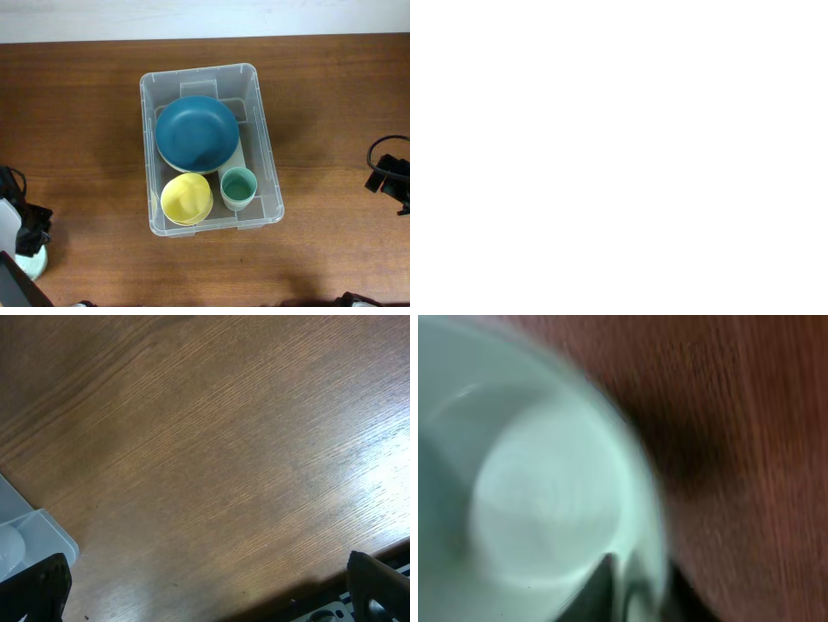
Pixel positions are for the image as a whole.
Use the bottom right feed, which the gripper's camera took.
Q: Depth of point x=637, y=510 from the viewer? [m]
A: 0.117 m.
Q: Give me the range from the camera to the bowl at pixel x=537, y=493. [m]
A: 0.120 m.
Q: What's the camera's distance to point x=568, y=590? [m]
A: 0.125 m.
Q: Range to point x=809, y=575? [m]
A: 0.114 m.
